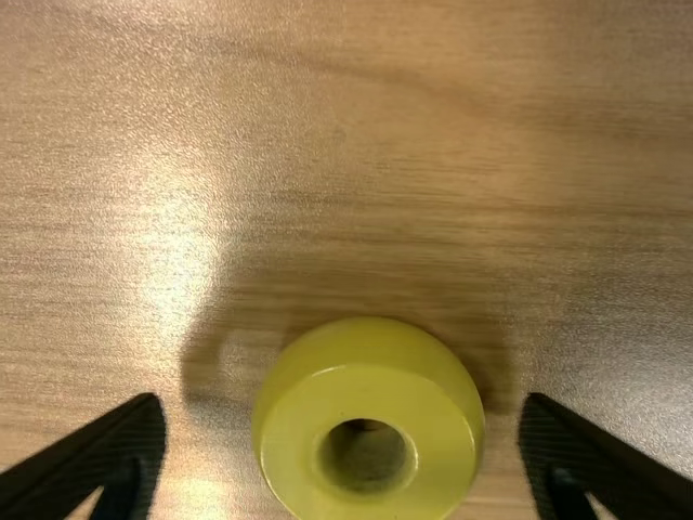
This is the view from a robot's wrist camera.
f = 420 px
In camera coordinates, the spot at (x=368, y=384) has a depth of 78 mm.
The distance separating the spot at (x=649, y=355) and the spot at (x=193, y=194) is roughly 109 mm.
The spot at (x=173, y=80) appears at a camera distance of 84 mm.
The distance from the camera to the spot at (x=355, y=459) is 91 mm.
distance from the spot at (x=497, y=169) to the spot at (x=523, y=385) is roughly 51 mm
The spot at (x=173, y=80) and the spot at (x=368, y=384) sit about 71 mm from each other.
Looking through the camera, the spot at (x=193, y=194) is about 91 mm away.
